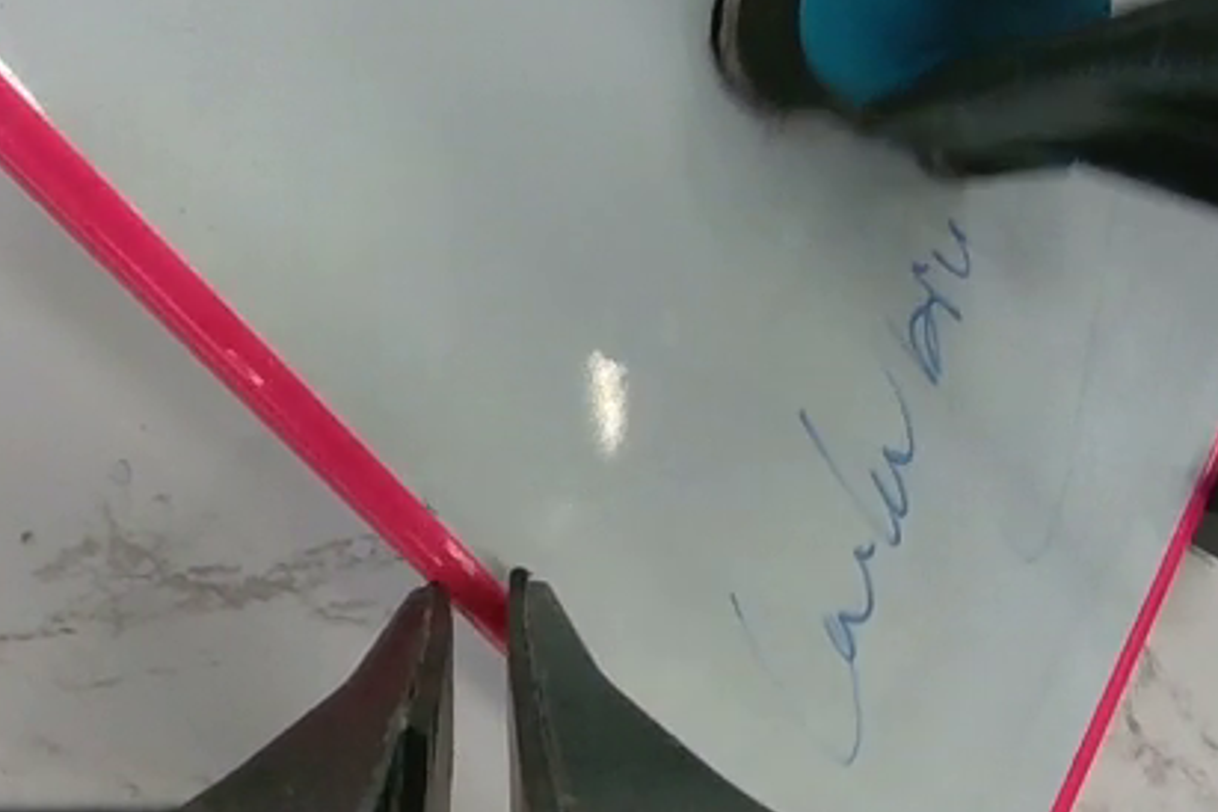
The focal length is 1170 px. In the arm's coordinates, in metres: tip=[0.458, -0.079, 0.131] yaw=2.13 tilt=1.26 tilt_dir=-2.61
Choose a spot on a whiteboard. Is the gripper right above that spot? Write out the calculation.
Whiteboard: at (840, 431)
Where the gripper would land: (478, 611)
Offset right in the image ~ 0.063 m
Offset up in the image ~ 0.041 m
Image right, in the arm's axes = (cos(yaw), sin(yaw)) = (cos(2.13), sin(2.13)) = (-0.531, 0.848)
Image up, in the arm's axes = (-sin(yaw), cos(yaw)) = (-0.848, -0.531)
Move = offset right * image right + offset up * image up = 0.063 * (-0.531, 0.848) + 0.041 * (-0.848, -0.531) = (-0.068, 0.032) m
New position = tip + move = (0.458, -0.079) + (-0.068, 0.032) = (0.390, -0.047) m
Length of the move = sqrt((-0.068)**2 + 0.032**2) = 0.075 m
Lined up (within 0.02 m)? 0.075 >= 0.02, so no
